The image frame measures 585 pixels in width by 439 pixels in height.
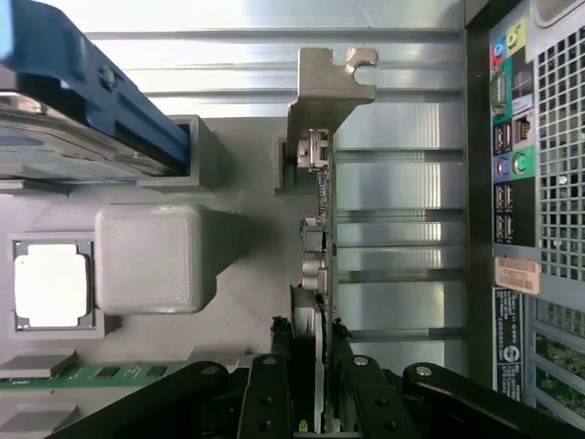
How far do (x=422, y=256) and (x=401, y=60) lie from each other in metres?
0.130

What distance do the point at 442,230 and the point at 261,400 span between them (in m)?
0.191

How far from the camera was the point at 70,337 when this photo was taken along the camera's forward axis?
0.700ft

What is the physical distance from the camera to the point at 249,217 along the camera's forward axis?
23.0 cm

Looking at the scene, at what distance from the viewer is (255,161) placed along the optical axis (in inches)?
9.06

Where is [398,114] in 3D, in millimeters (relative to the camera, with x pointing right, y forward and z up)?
(70, 237, 72)

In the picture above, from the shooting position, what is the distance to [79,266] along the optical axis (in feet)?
0.692

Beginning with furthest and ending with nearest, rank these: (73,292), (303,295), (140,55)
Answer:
(140,55) → (73,292) → (303,295)

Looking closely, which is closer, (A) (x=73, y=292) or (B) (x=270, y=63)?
(A) (x=73, y=292)

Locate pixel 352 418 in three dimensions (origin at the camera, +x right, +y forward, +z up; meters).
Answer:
(0.015, 0.087, -0.047)

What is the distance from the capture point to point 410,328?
238mm

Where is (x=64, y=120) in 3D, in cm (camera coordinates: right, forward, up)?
(-6.1, 9.6, 2.8)

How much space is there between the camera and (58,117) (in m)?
0.093

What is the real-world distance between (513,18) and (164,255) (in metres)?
0.225

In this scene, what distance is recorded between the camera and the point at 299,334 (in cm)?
13.4

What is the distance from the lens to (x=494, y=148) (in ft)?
0.716

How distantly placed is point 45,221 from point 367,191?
20.7 cm

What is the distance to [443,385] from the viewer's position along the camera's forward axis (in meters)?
0.093

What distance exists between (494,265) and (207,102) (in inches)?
8.24

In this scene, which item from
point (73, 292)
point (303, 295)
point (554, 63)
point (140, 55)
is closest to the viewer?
point (303, 295)

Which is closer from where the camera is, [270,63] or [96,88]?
[96,88]

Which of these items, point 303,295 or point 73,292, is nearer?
point 303,295

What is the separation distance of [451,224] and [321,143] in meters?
0.143
